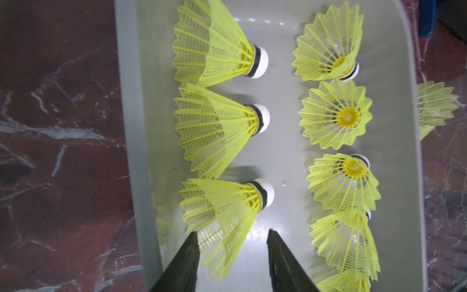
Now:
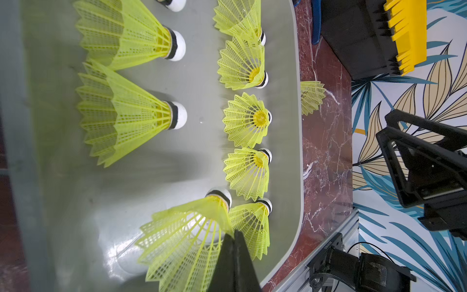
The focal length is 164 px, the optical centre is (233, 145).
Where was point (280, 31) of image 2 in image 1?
[383, 54]
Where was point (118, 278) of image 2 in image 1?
out of view
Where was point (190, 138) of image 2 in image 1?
[275, 207]
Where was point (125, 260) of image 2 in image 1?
out of view
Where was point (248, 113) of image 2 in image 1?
[338, 164]
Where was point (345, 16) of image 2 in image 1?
out of view
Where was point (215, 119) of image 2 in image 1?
[300, 178]
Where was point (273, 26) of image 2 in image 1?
[371, 49]
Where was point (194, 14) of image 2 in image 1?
[273, 69]
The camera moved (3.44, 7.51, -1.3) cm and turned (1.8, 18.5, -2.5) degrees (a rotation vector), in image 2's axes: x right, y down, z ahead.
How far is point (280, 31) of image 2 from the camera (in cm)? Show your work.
Same point in image 1: (383, 54)
Lens distortion: small, but non-square pixels can throw off triangulation
Estimated depth ≈ 23.9 cm
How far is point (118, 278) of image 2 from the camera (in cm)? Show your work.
Same point in image 1: out of view, so can't triangulate
Estimated depth ≈ 14.4 cm
